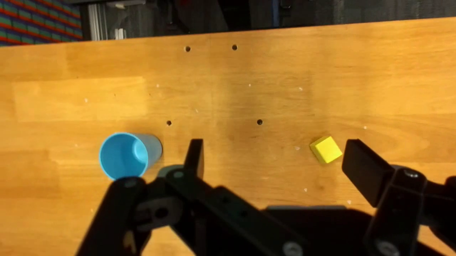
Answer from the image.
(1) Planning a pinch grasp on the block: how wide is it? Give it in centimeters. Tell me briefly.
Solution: 3.9 centimetres
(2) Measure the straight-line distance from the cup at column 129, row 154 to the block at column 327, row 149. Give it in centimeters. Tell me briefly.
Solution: It comes to 35.2 centimetres.
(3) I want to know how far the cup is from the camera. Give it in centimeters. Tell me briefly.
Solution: Around 48.9 centimetres.
